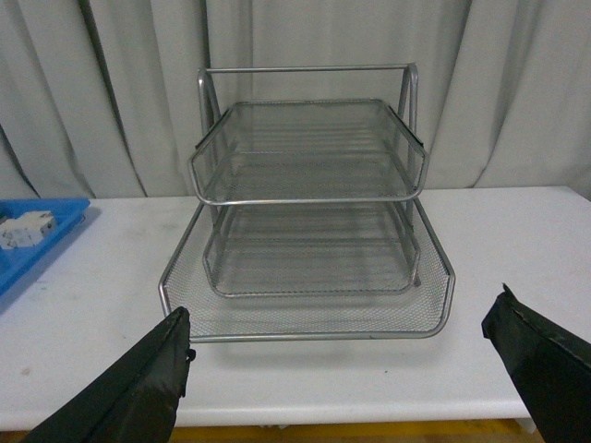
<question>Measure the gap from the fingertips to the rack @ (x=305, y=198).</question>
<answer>25.2cm</answer>
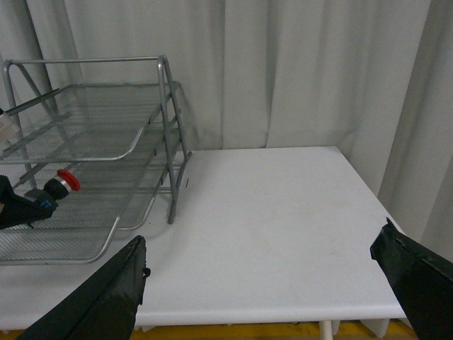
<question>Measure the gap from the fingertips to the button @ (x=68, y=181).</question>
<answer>34.6cm</answer>
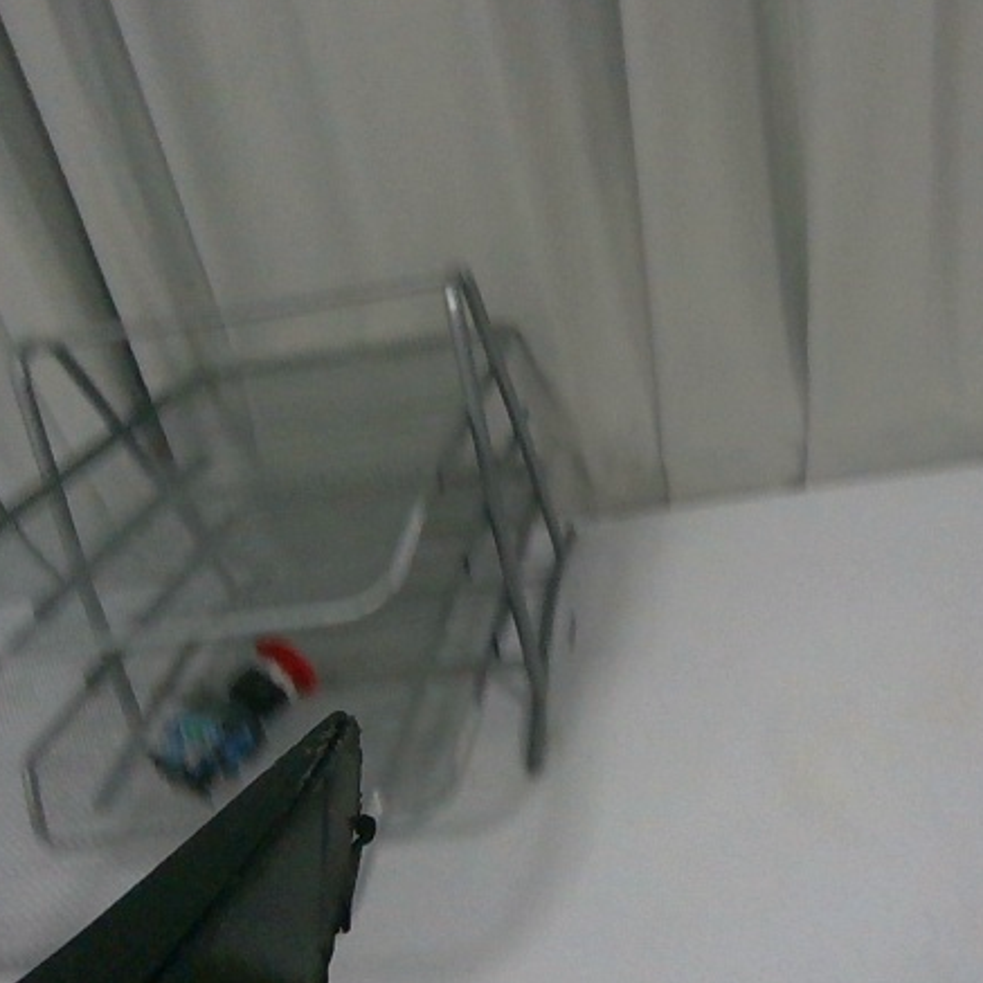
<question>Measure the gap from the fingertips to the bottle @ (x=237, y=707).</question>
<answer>39.1cm</answer>
